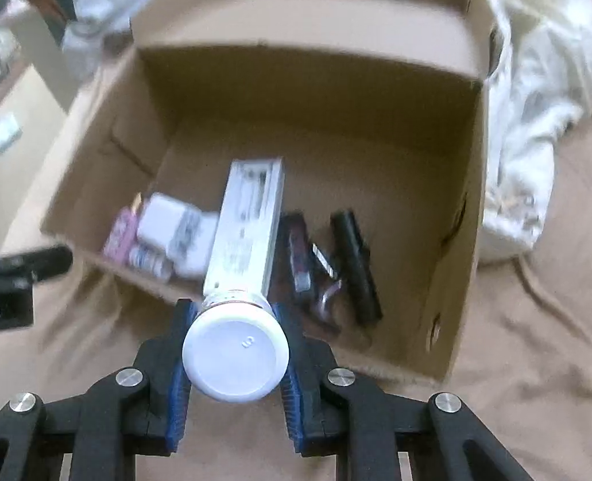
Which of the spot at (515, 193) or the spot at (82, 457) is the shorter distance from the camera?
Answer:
the spot at (82, 457)
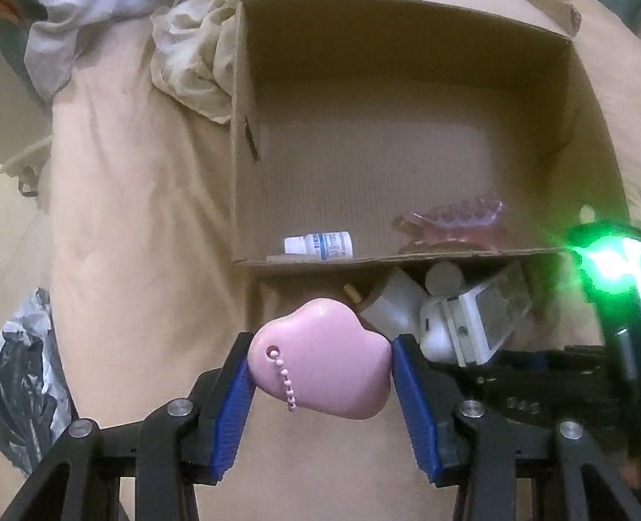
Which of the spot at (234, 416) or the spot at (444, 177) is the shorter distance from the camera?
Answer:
the spot at (234, 416)
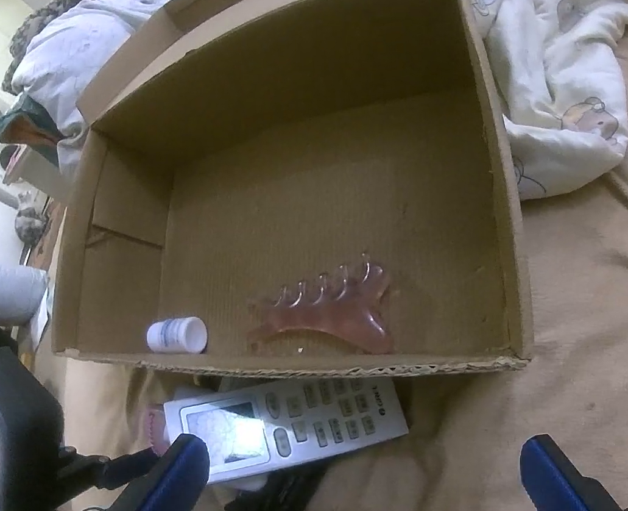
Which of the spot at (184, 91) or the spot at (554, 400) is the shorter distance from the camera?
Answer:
the spot at (554, 400)
